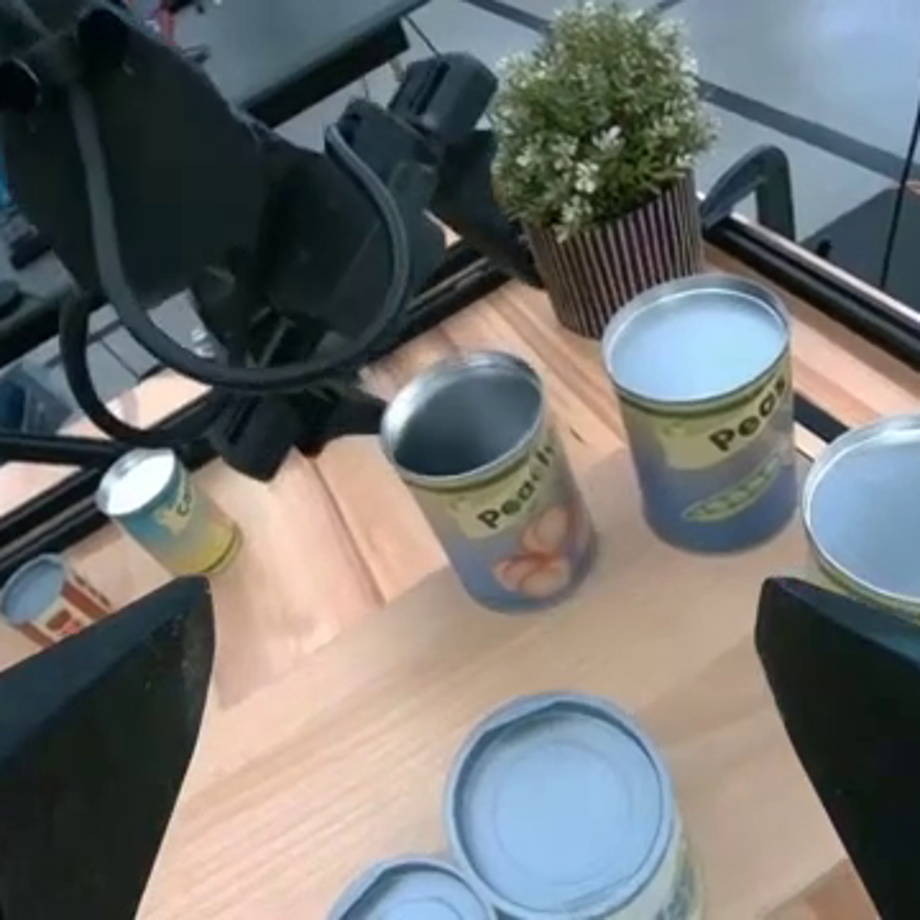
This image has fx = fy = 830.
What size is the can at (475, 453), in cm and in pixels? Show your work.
Actual span ~ 11.5 cm
Edges: (445, 361), (526, 606)
Span in the image = sqrt((526 - 445)**2 + (606 - 361)**2) = 258 px
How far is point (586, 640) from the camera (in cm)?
35.5
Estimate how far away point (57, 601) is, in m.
0.639
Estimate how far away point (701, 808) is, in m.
0.295
